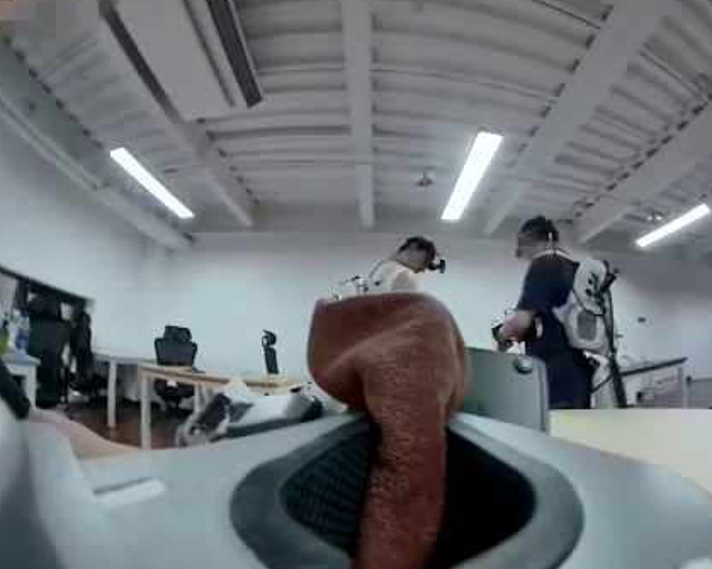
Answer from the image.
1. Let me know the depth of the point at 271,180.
Approx. 130.9 inches.
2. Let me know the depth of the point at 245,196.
Approx. 140.0 inches.
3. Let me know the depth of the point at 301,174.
Approx. 124.6 inches.
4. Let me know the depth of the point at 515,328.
Approx. 35.8 inches.
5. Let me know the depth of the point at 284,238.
Approx. 151.4 inches.
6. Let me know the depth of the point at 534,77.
Approx. 55.7 inches.
